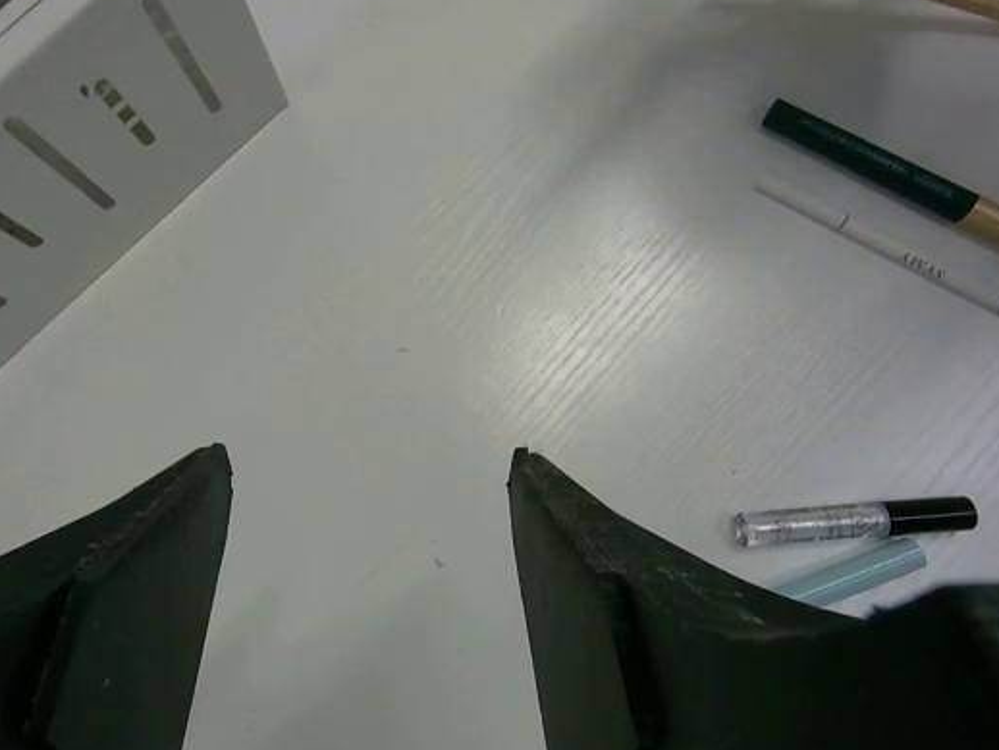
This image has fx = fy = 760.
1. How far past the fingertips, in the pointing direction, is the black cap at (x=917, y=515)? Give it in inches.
2.5 inches
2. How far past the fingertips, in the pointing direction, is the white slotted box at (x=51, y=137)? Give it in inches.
6.1 inches
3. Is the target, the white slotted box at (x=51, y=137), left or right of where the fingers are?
left
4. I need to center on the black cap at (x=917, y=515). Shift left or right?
right
